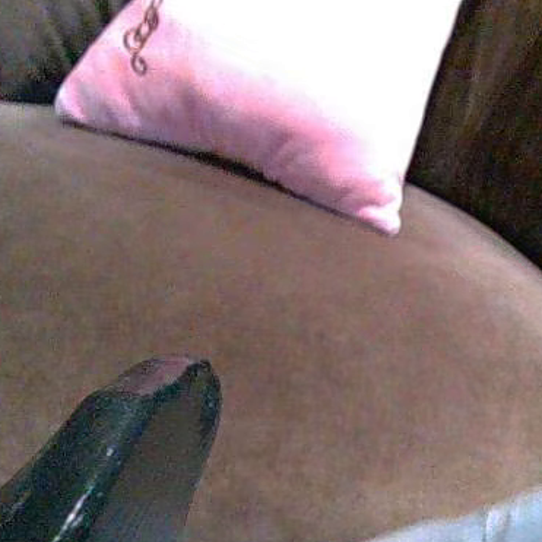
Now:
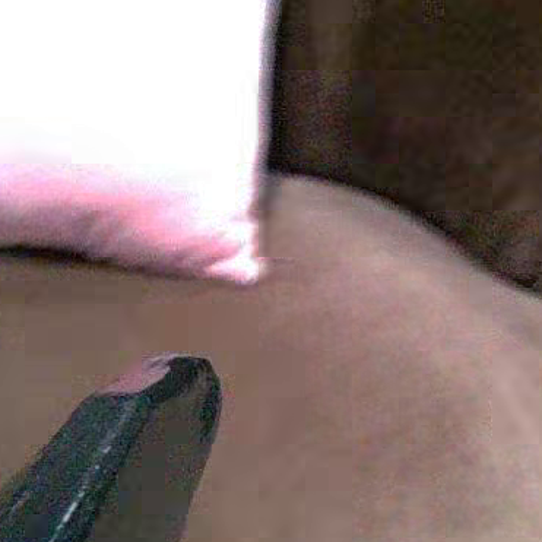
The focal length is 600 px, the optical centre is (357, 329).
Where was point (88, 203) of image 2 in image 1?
[291, 122]
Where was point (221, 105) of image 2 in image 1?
[408, 83]
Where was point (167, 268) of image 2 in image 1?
[328, 200]
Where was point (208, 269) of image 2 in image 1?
[360, 209]
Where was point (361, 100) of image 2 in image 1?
[500, 128]
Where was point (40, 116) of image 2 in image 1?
[274, 46]
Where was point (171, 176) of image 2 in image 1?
[359, 122]
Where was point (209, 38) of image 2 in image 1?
[412, 30]
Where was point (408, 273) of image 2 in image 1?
[516, 270]
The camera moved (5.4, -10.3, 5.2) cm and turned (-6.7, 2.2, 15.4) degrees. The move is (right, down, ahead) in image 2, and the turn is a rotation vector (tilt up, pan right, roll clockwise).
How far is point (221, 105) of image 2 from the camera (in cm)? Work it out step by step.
Match in image 1: (408, 83)
Lens distortion: small
Without the rotation = (408, 83) rotated by (6.7, -2.2, -15.4) degrees = (307, -5)
Disparity in y = -5 − 105 = -110 px
Pixels from centre = -5 − 329 = -334 px
Depth = (focal length × move down − pixels from centre × move ahead) / disparity = (600 × (-10.3) − (-334) × 5.2) / (-110) = (-6180 − (-1736.8)) / (-110) = -4443.2 / (-110) = 40.4 cm
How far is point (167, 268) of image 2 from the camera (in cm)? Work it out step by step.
Match in image 1: (328, 200)
Lens distortion: small
Without the rotation = (328, 200) rotated by (6.7, -2.2, -15.4) degrees = (260, 141)
Disparity in y = 141 − 268 = -127 px
Pixels from centre = 141 − 329 = -188 px
Depth = (focal length × move down − pixels from centre × move ahead) / disparity = (600 × (-10.3) − (-188) × 5.2) / (-127) = (-6180 − (-977.6)) / (-127) = -5202.4 / (-127) = 41.0 cm
